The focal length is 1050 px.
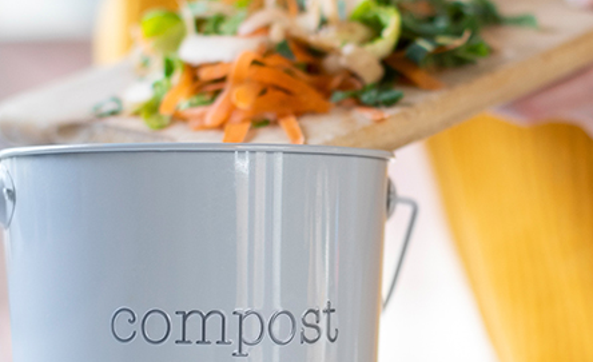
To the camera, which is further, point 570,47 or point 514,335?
point 514,335

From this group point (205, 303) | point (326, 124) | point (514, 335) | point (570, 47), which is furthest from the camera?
point (514, 335)

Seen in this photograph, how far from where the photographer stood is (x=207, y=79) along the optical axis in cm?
54

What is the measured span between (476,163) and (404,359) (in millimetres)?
668

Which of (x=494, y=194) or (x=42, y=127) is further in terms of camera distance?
(x=494, y=194)

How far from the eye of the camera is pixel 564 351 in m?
0.88

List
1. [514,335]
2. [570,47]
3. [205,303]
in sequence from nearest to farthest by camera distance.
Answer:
1. [205,303]
2. [570,47]
3. [514,335]

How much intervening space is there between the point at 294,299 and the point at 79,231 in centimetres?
8

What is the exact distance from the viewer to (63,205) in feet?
1.33

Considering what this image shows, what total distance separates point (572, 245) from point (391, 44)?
1.24 feet

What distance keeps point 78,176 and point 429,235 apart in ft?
5.18

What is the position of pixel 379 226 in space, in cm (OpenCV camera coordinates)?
(3, 2, 42)

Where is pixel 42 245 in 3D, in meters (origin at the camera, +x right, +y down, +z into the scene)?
(-0.10, 0.02, 0.41)

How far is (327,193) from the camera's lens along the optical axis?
0.40m

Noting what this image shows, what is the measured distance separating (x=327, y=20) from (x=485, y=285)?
1.52 feet

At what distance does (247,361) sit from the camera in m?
0.39

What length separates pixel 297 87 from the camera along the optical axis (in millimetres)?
517

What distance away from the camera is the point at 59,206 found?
407 millimetres

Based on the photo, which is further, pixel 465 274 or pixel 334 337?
pixel 465 274

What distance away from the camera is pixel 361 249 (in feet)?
1.35

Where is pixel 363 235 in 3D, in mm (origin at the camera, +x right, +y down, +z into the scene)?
(26, 21, 411)

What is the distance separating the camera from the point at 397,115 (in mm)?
514

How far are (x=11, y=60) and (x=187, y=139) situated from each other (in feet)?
6.40
